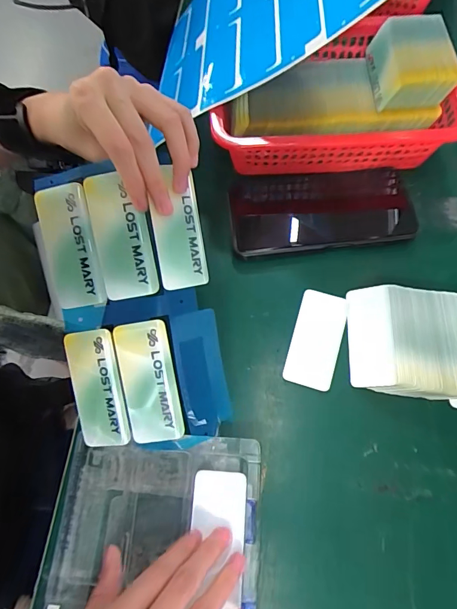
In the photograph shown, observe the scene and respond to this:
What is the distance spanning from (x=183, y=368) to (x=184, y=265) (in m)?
0.071

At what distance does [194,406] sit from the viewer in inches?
10.83

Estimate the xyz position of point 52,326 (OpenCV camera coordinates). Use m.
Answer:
(-0.220, 0.027, 0.489)

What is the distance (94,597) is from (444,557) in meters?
0.228

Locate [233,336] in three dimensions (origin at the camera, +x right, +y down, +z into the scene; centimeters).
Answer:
(0.4, 2.7, 33.0)

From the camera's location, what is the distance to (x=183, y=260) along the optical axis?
0.269m

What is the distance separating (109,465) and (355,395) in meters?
0.195

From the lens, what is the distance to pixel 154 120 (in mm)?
244

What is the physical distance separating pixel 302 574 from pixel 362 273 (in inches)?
9.22

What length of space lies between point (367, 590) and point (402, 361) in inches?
6.19

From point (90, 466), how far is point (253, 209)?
0.948ft

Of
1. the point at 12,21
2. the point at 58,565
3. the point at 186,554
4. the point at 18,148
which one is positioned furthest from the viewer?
the point at 12,21

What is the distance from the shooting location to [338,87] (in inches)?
15.77

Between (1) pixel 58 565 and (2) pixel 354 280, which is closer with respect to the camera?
(1) pixel 58 565

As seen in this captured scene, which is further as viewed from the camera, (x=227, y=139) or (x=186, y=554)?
(x=227, y=139)

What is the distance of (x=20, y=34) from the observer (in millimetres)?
974

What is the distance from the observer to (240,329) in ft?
1.089

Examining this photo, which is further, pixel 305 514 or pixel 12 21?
pixel 12 21

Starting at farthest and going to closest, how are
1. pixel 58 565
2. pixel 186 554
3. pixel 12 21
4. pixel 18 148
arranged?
1. pixel 12 21
2. pixel 18 148
3. pixel 58 565
4. pixel 186 554

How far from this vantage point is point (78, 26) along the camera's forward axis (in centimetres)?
93.5

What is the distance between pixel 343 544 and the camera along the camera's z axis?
0.272m

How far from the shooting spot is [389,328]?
1.020 ft

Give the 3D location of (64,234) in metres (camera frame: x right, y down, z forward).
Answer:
(-0.113, -0.048, 0.270)
